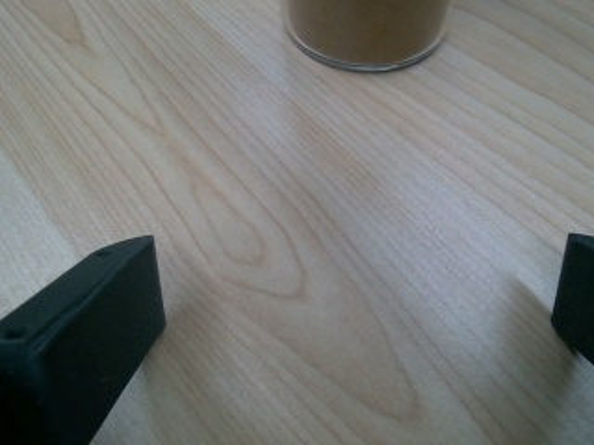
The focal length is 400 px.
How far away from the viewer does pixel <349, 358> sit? Pixel <349, 358> sits about 9.2 centimeters away.
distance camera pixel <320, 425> Around 8.6 centimeters.
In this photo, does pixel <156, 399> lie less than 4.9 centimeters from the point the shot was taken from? nope
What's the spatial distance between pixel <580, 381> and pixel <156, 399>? It's about 9.5 centimeters.
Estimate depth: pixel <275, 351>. Maybe 9.3 centimeters.
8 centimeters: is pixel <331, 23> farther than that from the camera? yep
